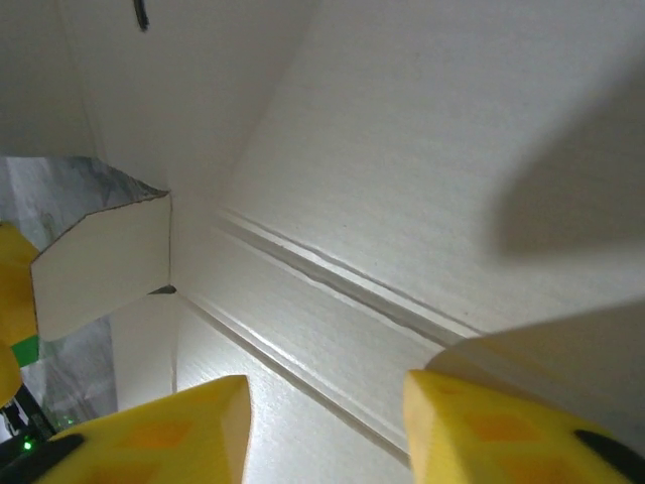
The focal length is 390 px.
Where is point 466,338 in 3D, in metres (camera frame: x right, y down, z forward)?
(0.031, 0.021, 0.084)

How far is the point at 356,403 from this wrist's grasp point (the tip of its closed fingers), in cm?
2.0

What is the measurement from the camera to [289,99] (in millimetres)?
99

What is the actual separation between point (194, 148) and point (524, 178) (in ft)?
0.323

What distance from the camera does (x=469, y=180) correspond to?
0.076 meters

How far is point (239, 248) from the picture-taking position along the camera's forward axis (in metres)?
0.125

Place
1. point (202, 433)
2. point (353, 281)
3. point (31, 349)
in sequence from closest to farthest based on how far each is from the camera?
1. point (202, 433)
2. point (353, 281)
3. point (31, 349)

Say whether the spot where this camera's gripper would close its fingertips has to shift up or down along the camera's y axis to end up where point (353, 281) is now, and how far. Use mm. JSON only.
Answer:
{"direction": "up", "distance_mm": 25}

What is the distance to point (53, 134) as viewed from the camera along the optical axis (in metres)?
0.193

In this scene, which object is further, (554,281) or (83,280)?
(83,280)

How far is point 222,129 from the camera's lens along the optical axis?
117 millimetres

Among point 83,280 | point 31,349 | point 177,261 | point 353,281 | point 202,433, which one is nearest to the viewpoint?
point 202,433

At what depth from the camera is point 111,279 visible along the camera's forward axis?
129 millimetres

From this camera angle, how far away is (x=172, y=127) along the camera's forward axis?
0.131 m

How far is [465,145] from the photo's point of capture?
7.5 cm

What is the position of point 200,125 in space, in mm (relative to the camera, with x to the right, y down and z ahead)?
(-39, -36, 122)

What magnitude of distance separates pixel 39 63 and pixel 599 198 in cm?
22.8

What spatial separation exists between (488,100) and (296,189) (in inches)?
2.01

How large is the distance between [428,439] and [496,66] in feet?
0.227

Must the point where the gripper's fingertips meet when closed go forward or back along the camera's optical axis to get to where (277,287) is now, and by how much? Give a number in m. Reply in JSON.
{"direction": "forward", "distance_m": 0.024}

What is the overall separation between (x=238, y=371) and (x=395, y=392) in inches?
2.56

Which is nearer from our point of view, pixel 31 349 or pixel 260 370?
pixel 260 370

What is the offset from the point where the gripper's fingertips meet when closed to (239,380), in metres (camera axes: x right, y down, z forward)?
(-0.020, -0.005, -0.007)

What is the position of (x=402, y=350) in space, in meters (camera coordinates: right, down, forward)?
(0.019, 0.026, 0.095)

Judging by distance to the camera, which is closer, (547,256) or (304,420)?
(547,256)

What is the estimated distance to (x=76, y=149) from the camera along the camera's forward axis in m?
0.182

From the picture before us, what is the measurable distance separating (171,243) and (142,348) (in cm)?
7.1
